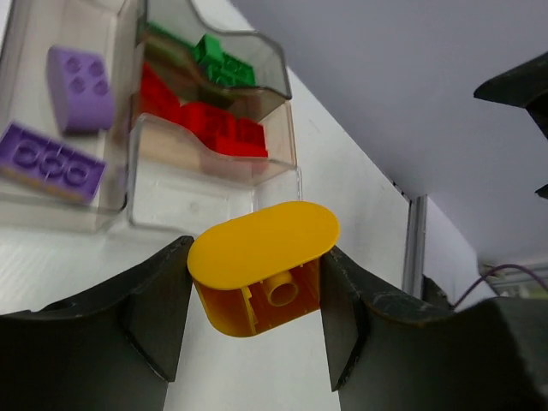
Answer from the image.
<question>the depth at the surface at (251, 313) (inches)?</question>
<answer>Somewhere near 5.4in.</answer>
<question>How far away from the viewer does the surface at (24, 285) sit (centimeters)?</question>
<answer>I'd say 21.7cm.</answer>
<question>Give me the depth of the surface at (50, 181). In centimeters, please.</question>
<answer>That's 22.6cm.</answer>
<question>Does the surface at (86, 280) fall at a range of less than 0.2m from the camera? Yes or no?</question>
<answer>no</answer>
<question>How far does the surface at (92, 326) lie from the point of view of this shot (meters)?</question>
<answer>0.064m or so.</answer>
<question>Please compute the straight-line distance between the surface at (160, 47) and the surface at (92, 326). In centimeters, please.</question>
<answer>Straight line: 26.8cm.</answer>
